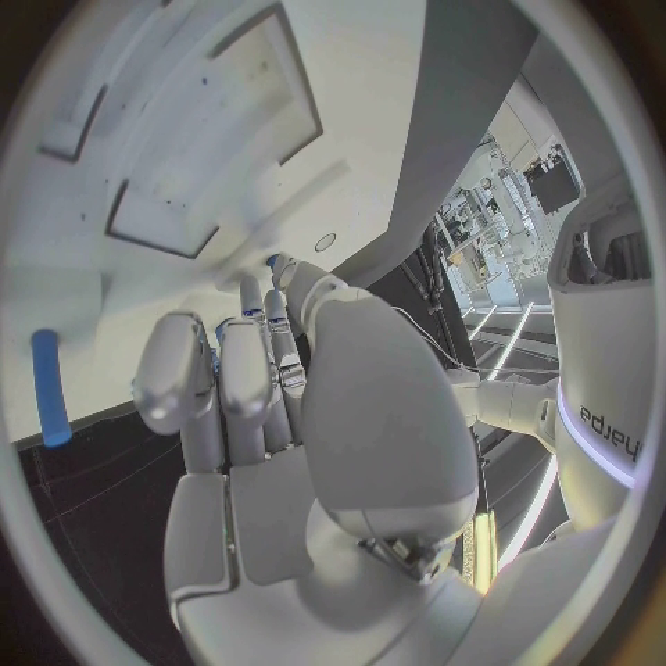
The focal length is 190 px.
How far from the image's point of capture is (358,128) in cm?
7.5

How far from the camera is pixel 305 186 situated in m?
0.094

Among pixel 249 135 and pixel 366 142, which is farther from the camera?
pixel 366 142

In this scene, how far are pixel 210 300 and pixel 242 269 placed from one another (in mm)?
36

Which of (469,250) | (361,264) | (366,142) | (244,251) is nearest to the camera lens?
(366,142)

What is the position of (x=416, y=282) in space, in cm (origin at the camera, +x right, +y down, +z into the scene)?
(33.8, -14.8, 63.8)

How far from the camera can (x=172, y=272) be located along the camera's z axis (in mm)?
84

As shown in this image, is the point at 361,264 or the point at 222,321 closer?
the point at 222,321

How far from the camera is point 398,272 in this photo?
0.654m

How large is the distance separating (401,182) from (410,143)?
46 millimetres

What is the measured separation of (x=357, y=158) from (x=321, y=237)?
0.217 ft

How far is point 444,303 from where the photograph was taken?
121.5 cm

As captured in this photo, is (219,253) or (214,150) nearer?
(214,150)

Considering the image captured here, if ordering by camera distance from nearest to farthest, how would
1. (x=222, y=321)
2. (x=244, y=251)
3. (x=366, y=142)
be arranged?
(x=366, y=142), (x=244, y=251), (x=222, y=321)

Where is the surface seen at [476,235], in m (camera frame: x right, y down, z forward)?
(2.404, -1.238, 2.255)

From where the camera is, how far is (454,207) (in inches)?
96.32

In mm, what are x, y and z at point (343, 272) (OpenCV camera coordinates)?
(29, -79, 303)

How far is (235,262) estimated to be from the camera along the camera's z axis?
0.378 feet

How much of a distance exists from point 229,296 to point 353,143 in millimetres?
129

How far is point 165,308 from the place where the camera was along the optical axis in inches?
4.07

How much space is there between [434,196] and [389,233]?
3.45 inches

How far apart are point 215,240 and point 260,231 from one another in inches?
1.08

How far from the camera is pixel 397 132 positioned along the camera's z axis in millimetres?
88
